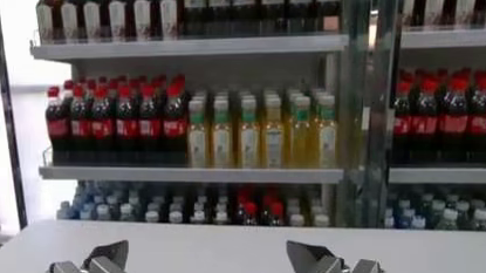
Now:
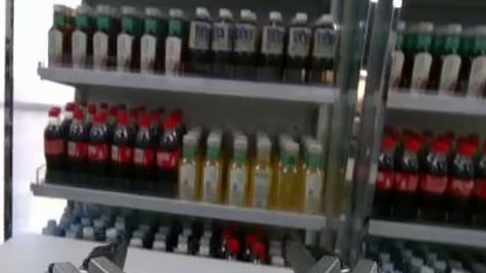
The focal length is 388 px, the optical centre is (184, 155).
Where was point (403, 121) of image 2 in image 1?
[414, 61]
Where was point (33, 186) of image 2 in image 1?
[41, 170]
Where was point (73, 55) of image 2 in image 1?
[64, 30]
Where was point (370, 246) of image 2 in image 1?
[389, 194]
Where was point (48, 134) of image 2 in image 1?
[50, 115]
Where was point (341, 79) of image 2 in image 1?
[348, 23]
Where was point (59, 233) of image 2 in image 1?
[73, 215]
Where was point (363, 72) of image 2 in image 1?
[374, 13]
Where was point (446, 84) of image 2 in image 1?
[462, 17]
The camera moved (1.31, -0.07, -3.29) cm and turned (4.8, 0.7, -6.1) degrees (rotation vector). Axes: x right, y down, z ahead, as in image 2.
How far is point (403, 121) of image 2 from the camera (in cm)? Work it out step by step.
Same point in image 1: (414, 61)
Lens distortion: small
Without the rotation = (414, 61) rotated by (-4.8, -0.7, 6.1) degrees = (411, 119)
Disparity in x = 411 - 403 = 8 px, too small to triangulate
Estimated depth ≈ 134.8 cm
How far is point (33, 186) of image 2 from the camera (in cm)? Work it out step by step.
Same point in image 1: (41, 170)
Lens distortion: small
Without the rotation = (41, 170) rotated by (-4.8, -0.7, 6.1) degrees = (32, 187)
Disparity in x = 32 - 33 = -1 px, too small to triangulate
Estimated depth ≈ 120.2 cm
